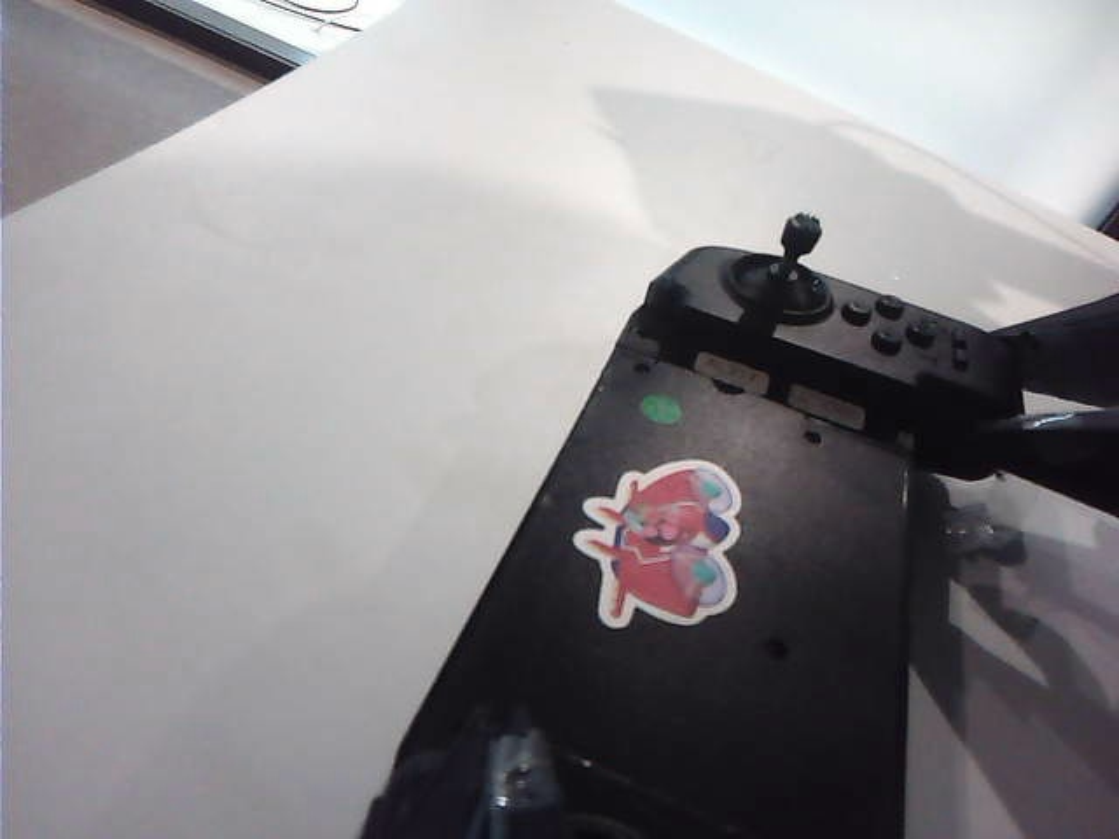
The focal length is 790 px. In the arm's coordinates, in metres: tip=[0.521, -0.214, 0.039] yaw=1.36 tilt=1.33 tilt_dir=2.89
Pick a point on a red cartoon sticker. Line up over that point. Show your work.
Red cartoon sticker: pixel (663, 540)
Where the gripper would land: below the picture
Offset right in the picture ≈ 0.035 m
Offset up in the picture ≈ 0.062 m
Picture right, in the arm's axes = (cos(yaw), sin(yaw)) = (cos(1.36), sin(1.36)) = (0.209, 0.978)
Picture up, in the arm's axes = (-sin(yaw), cos(yaw)) = (-0.978, 0.209)
Move = offset right · picture right + offset up · picture up = 0.035 · (0.209, 0.978) + 0.062 · (-0.978, 0.209) = (-0.053, 0.047) m
Target = tip + move = (0.521, -0.214) + (-0.053, 0.047) = (0.468, -0.167) m
Length of the move = √((-0.053)² + 0.047²) = 0.071 m
Already lined up (within 0.02 m)? 0.071 ≥ 0.02, so no
